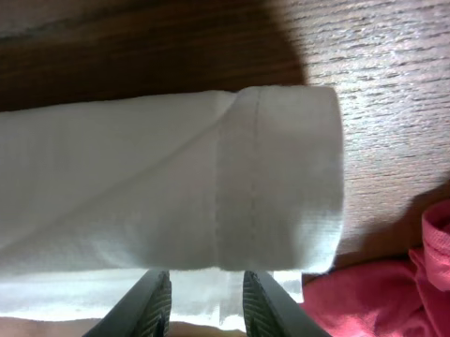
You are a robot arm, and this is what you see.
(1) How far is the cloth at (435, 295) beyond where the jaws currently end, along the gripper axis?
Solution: 2.6 centimetres
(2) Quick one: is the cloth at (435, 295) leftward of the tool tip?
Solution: no
